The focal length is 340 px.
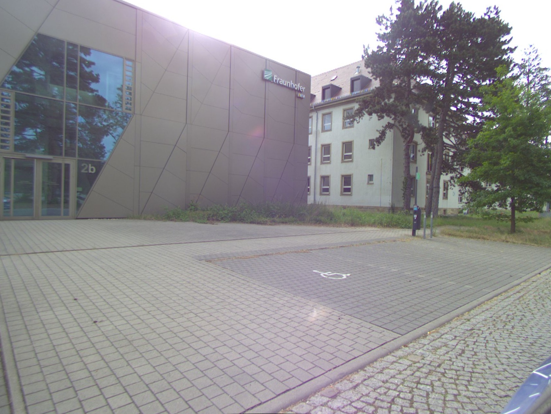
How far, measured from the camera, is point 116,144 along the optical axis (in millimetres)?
15834

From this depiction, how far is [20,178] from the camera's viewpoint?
13.5m

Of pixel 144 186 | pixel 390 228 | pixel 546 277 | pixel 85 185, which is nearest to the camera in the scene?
pixel 546 277

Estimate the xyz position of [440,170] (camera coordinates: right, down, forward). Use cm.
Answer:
(1639, -344, 3427)

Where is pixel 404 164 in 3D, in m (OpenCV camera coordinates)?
(10.82, -3.39, 28.80)

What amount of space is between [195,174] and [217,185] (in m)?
1.56

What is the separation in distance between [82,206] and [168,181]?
4.23 meters

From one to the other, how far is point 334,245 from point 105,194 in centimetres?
1084

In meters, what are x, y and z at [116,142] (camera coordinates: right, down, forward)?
(-7.45, -2.89, 15.82)

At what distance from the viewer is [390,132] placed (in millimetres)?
32878

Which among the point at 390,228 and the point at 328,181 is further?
the point at 328,181

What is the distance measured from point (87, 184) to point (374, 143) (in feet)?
79.5

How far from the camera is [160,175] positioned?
17313 millimetres

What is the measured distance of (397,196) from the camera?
33254 mm

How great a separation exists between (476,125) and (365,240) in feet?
80.0

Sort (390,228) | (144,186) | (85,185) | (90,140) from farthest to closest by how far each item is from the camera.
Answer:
(90,140)
(390,228)
(144,186)
(85,185)

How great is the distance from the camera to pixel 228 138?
20.0 m

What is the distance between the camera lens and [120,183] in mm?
16016

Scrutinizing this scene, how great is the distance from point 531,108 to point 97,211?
20337 mm

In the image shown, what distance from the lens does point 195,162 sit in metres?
18.6

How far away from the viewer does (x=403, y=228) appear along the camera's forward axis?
1849 cm

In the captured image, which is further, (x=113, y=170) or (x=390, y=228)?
(x=390, y=228)
